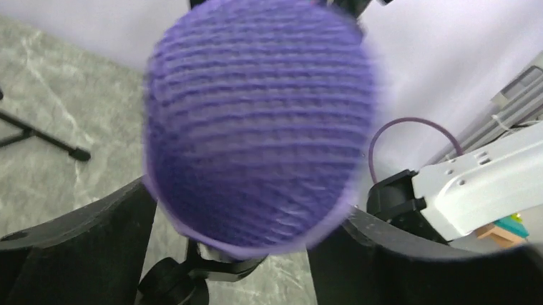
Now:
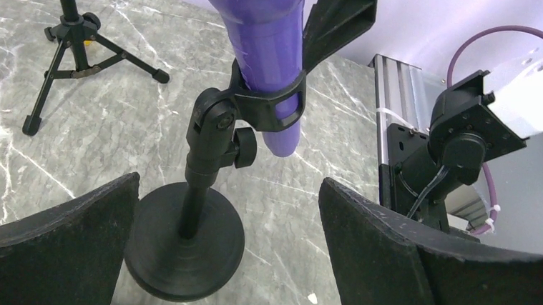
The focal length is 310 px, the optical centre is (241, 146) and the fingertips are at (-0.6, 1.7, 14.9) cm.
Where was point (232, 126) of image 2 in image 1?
[186, 298]
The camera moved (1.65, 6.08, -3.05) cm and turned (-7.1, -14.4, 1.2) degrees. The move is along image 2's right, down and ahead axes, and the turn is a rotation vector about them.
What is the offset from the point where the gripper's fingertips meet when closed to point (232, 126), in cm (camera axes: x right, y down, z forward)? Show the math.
Same point in image 1: (186, 298)
Lens distortion: small
Corrected for the turn = (186, 298) rotated by (7.1, 14.4, -1.2) degrees = (268, 252)
Parallax in y = 252 - 126 = 126 px
Pixels from centre = 252 - 146 = 106 px
Depth = (focal length * move down - pixels from centre * move ahead) / parallax = (310 * 6.08 - 106 * (-3.05)) / 126 = (1884.8 - (-323.3)) / 126 = 2208.1 / 126 = 17.5 cm
Right of the camera = (x - centre x) * depth / focal length = (232 - 241) * 17.5 / 310 = -0.5 cm
Down from the camera = (y - centre y) * depth / focal length = (126 - 146) * 17.5 / 310 = -1.1 cm
Offset = (right, down, depth) - fingertips = (-0.5, -1.1, 17.5) - (-0.6, 1.7, 14.9) = (0.1, -2.8, 2.6) cm
Between the fingers? no
